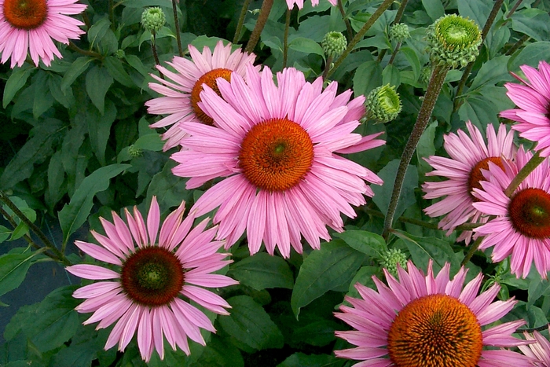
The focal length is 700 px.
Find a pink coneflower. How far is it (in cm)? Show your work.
Pixel: (276, 159)
Opposite edges: (183, 123), (370, 196)
Apparent size = √((370 − 183)² + (196 − 123)²) = 201 px
Real size ≈ 10.5 cm
Depth = focal length × real size ÷ apparent size = 700 × 10.5 ÷ 201 = 36.6 cm
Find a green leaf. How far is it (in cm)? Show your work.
Pixel: (86, 198)
Opposite edges: (63, 242), (113, 164)
Apparent size = √((113 − 63)² + (242 − 164)²) = 93 px
Real size ≈ 6.0 cm
Depth = focal length × real size ÷ apparent size = 700 × 6.0 ÷ 93 = 45.2 cm
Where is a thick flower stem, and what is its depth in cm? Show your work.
Pixel: (415, 139)
Opposite edges: (382, 235), (441, 67)
Apparent size = √((441 − 382)² + (235 − 67)²) = 178 px
Real size ≈ 9.1 cm
Depth = focal length × real size ÷ apparent size = 700 × 9.1 ÷ 178 = 35.8 cm
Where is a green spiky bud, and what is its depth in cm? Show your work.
Pixel: (453, 41)
Opposite edges: (427, 49), (480, 33)
Apparent size = √((480 − 427)² + (49 − 33)²) = 55 px
Real size ≈ 2.6 cm
Depth = focal length × real size ÷ apparent size = 700 × 2.6 ÷ 55 = 33.1 cm
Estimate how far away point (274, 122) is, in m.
0.367
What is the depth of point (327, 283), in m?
0.429
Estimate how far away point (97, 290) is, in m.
0.392
